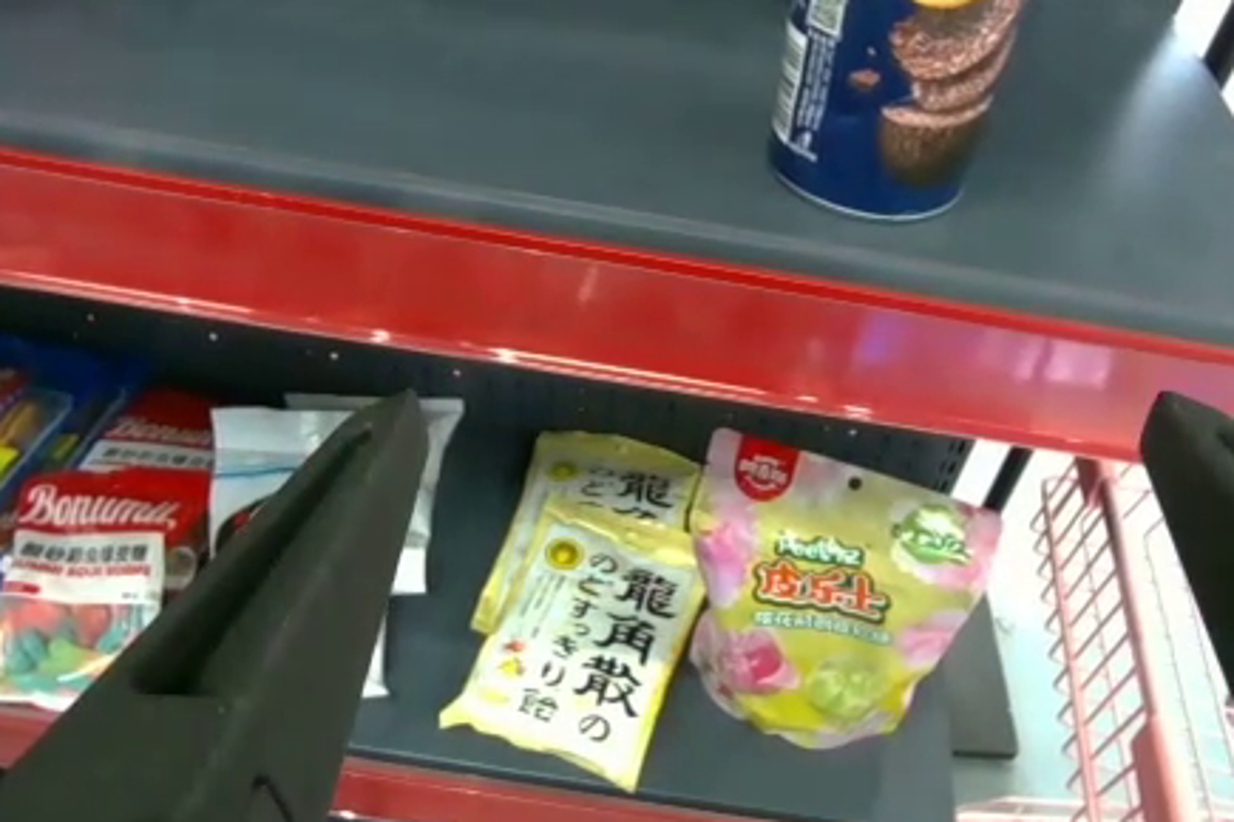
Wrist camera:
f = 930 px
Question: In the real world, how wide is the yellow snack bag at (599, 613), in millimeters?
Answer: 119

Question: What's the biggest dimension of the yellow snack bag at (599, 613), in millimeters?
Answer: 175

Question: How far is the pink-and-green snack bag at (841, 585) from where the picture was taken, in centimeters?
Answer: 54

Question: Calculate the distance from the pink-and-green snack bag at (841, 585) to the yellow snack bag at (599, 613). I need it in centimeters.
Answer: 18

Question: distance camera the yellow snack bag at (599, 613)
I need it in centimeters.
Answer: 63

